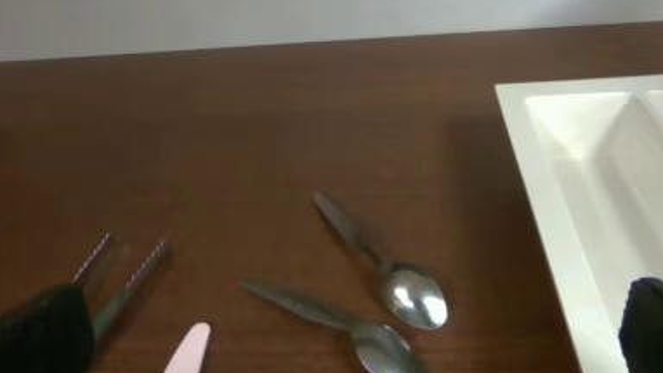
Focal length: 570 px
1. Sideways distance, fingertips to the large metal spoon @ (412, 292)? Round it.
Around 1 in to the right.
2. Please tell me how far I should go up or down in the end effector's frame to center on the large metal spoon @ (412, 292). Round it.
Shift 6 in down.
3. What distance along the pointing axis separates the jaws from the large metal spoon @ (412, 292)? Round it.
I'd say 6 in.
